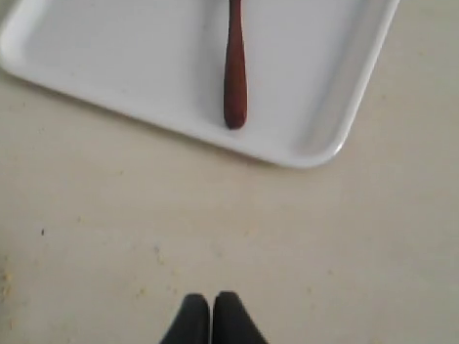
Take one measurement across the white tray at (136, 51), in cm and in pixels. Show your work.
Real size ≈ 24.1 cm
Edges: (18, 76), (369, 76)
Size in the image = 369 - 18 = 351 px
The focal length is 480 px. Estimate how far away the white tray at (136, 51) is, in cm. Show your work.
Depth = focal length * real size / size in the image = 480 * 24.1 / 351 = 33.0 cm
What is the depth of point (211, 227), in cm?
30.3
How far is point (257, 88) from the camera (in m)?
0.33
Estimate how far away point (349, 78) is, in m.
0.32
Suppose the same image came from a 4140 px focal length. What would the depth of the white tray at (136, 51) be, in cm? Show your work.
Depth = focal length * real size / size in the image = 4140 * 24.1 / 351 = 284.3 cm
